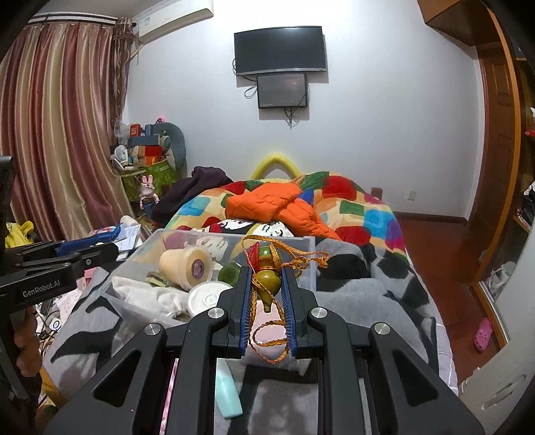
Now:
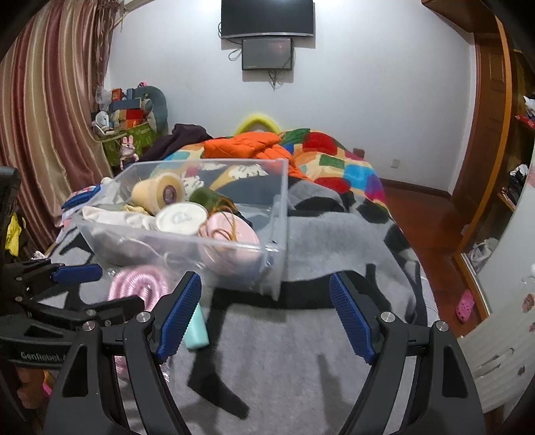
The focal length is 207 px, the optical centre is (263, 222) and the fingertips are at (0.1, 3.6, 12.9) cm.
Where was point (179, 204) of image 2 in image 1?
[209, 283]
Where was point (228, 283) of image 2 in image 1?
[259, 362]
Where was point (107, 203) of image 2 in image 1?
[136, 273]
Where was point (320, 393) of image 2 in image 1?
out of view
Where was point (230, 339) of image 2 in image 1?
[262, 411]
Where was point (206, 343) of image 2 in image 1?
[239, 412]
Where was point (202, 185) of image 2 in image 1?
[226, 247]
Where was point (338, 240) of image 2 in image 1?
[359, 313]
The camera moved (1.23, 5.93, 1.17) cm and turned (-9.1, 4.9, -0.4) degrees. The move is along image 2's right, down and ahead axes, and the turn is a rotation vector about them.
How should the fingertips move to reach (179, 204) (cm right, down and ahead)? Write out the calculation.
Same point in image 1: (209, 283)
Lens distortion: too large to triangulate
Depth ≈ 23.9 cm
Right of the camera ≈ -10.3 cm
Down from the camera ≈ -2.2 cm
From the fingertips = (right, down, depth) - fingertips = (-10.3, -2.2, 23.9) - (0.1, 3.6, 12.9) = (-10.4, -5.8, 11.0) cm
Would the fingertips close on that exact spot? no
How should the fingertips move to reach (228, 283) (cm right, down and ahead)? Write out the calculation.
Same point in image 1: (259, 362)
Lens distortion: too large to triangulate
Depth ≈ 19.0 cm
Right of the camera ≈ -3.4 cm
Down from the camera ≈ 5.9 cm
From the fingertips = (right, down, depth) - fingertips = (-3.4, 5.9, 19.0) - (0.1, 3.6, 12.9) = (-3.5, 2.3, 6.1) cm
Would the fingertips close on that exact spot? no
